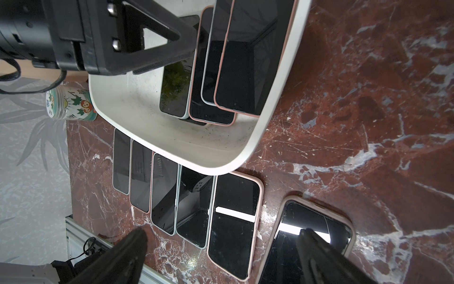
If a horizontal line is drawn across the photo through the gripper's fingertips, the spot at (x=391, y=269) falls below it.
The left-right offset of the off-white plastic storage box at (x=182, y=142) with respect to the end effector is 2.5 inches to the left.
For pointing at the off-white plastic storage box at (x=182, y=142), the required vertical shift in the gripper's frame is down.
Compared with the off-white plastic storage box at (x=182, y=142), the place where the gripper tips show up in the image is lower.
